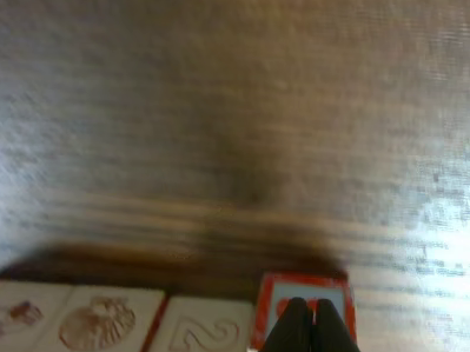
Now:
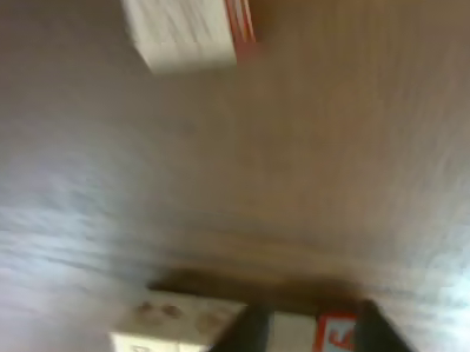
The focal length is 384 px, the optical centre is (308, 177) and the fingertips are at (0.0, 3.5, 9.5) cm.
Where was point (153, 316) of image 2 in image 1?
out of view
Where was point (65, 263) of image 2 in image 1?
out of view
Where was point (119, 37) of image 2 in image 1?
out of view
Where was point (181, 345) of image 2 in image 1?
out of view
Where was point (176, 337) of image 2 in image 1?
out of view
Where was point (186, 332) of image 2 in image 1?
[40, 346]
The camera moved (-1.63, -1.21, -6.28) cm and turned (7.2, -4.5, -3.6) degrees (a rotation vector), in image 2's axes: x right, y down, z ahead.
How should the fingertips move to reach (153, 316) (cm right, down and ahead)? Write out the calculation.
Same point in image 1: out of view, so can't triangulate
Depth by eye ≈ 17.6 cm
Right of the camera = (x - centre x) · depth / focal length = (153 - 308) · 17.6 / 384 = -7.1 cm
Down from the camera = (y - centre y) · depth / focal length = (316 - 177) · 17.6 / 384 = 6.4 cm
From the fingertips = (right, down, depth) - fingertips = (-7.1, 6.4, 17.6) - (0.0, 3.5, 9.5) = (-7.1, 2.9, 8.1) cm
Is that point where the fingertips would close? no
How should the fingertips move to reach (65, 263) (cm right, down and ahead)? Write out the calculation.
Same point in image 1: out of view, so can't triangulate
Depth by eye ≈ 19.4 cm
Right of the camera ≈ -12.5 cm
Down from the camera ≈ 4.4 cm
From the fingertips = (right, down, depth) - fingertips = (-12.5, 4.4, 19.4) - (0.0, 3.5, 9.5) = (-12.5, 0.9, 9.9) cm
Is that point where the fingertips would close? no
